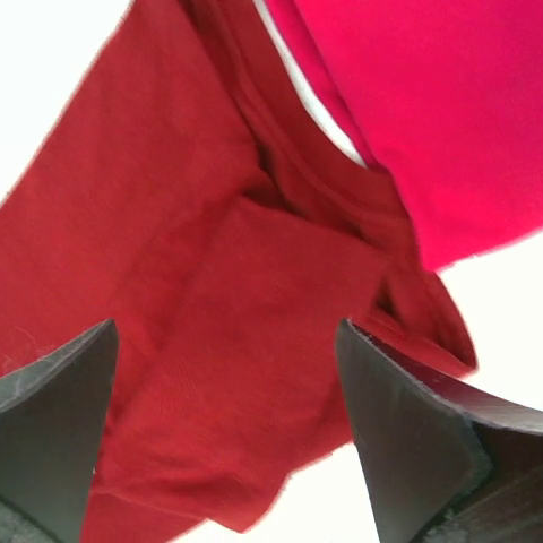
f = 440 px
how far forward along the approach axis is the red cloth @ (186, 209) relative to the finger tips
Roughly is fine.
about 0.11 m
Work out how far left or right the red cloth @ (186, 209) is from the claw. Roughly is fine.
left 0.02 m
